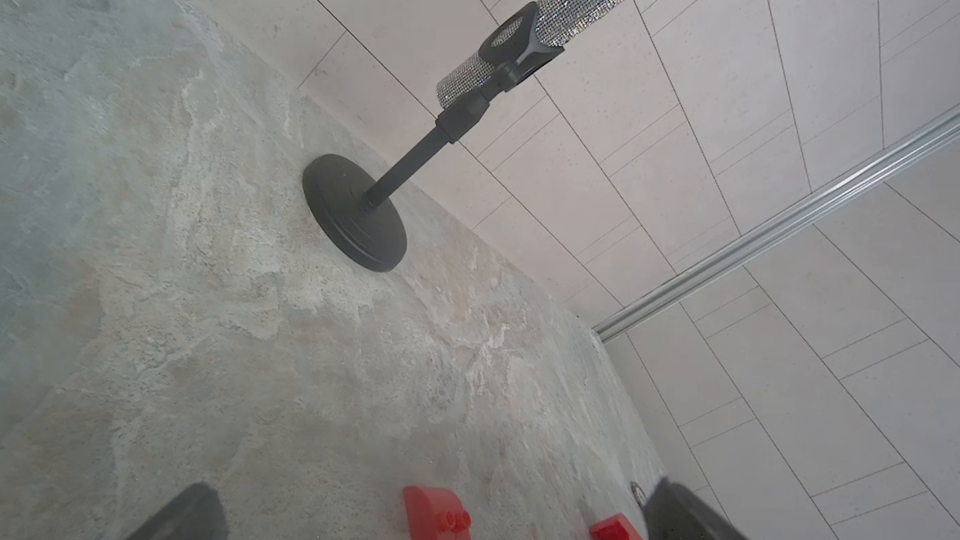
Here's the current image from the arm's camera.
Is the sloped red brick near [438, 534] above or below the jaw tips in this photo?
Below.
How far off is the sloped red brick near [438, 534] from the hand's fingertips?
7.0 in.
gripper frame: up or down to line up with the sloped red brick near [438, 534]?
Down.
